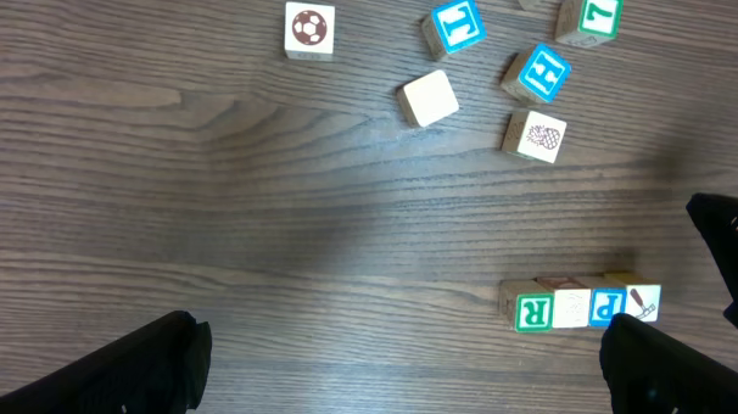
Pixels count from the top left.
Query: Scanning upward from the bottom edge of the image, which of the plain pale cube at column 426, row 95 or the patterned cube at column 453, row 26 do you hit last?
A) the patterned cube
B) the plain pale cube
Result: A
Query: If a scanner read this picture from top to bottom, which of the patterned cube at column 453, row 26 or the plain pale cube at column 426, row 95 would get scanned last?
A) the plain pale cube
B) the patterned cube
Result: A
